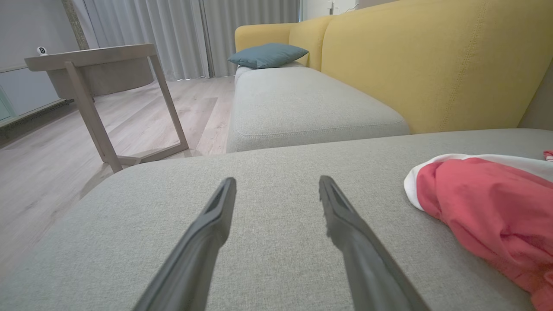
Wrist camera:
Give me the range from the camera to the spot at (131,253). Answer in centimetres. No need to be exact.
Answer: Roughly 23 cm
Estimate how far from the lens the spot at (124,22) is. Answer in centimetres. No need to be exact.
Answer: Roughly 295 cm
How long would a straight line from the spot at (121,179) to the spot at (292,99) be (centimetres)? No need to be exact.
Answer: Roughly 55 cm
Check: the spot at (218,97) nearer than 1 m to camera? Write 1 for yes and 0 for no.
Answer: 0
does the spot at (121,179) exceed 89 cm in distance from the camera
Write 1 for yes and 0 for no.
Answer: 0
